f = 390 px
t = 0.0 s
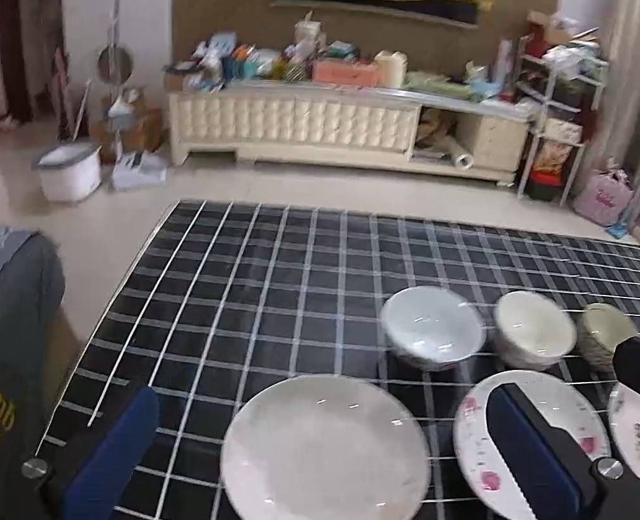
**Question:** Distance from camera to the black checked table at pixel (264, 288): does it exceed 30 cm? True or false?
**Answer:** True.

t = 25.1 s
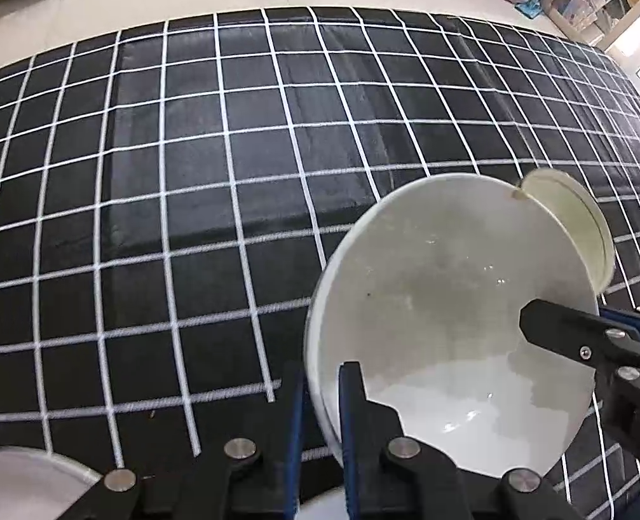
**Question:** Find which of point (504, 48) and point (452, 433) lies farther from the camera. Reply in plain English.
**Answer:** point (504, 48)

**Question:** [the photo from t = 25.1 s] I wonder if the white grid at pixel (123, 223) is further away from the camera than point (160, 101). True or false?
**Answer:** False.

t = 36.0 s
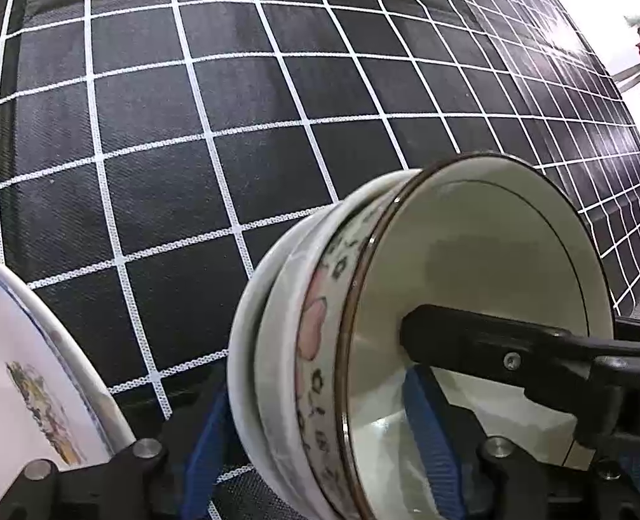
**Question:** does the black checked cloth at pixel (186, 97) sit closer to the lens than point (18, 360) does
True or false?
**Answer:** False.

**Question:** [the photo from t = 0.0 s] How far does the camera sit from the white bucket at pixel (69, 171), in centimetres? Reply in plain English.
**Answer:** 136.2 cm.

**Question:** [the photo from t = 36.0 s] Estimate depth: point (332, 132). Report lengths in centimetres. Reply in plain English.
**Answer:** Depth: 19.3 cm.

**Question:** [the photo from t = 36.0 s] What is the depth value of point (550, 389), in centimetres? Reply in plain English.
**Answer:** 9.0 cm.

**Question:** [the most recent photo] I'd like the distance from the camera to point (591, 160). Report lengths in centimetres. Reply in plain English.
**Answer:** The camera is 33.2 cm from point (591, 160).

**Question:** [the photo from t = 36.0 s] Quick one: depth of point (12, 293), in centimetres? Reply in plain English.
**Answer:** Its depth is about 7.7 cm.

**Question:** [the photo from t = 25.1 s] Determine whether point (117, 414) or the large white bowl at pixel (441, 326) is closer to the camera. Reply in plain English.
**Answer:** The large white bowl at pixel (441, 326) is closer.

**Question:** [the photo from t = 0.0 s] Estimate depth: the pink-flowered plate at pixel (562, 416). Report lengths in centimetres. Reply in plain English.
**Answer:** Maybe 35.1 cm.

